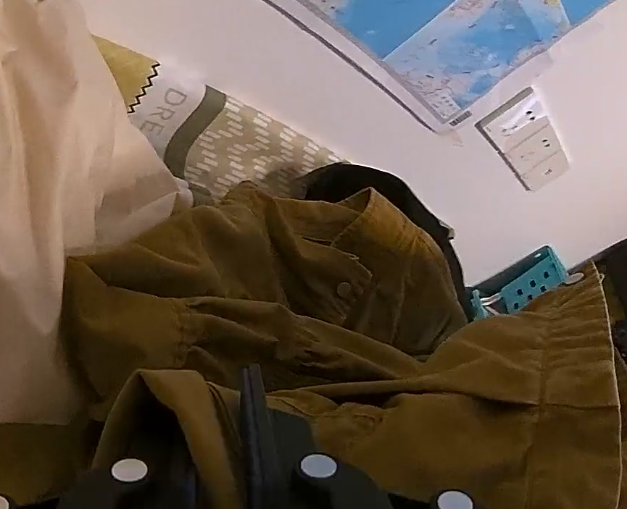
Is the patterned bed at (x=250, y=142) more distant from the camera than 30 centimeters? Return a boolean. Answer: True
Depth-wise, point (x=396, y=143) or point (x=588, y=195): which comes first? Answer in a sentence. Answer: Point (x=396, y=143) is nearer.
how about point (x=136, y=445), is it farther than 3.7 centimeters from the camera
Return a boolean. Answer: True
How far apart are point (x=588, y=195) and the patterned bed at (x=250, y=142) in real space, point to point? Tell me briefly. Answer: Roughly 69.8 centimeters.
